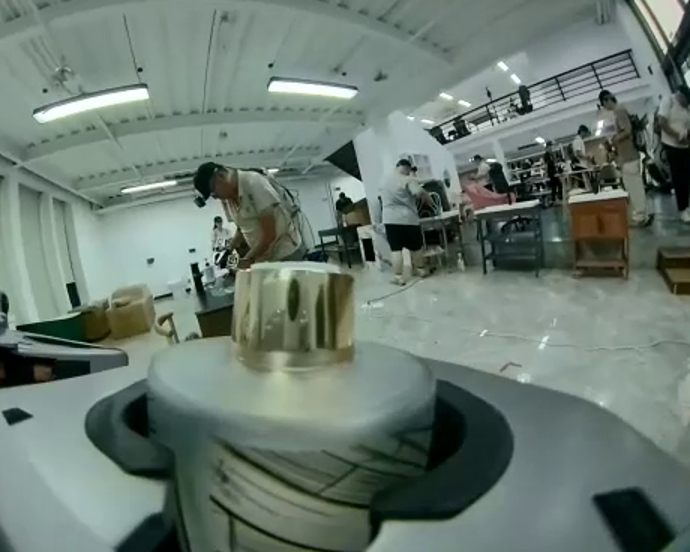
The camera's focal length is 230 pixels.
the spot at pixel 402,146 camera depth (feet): 13
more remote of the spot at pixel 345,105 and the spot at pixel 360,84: spot at pixel 345,105
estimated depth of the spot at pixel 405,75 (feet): 8
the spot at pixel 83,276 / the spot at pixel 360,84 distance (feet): 19
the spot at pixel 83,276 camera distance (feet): 8
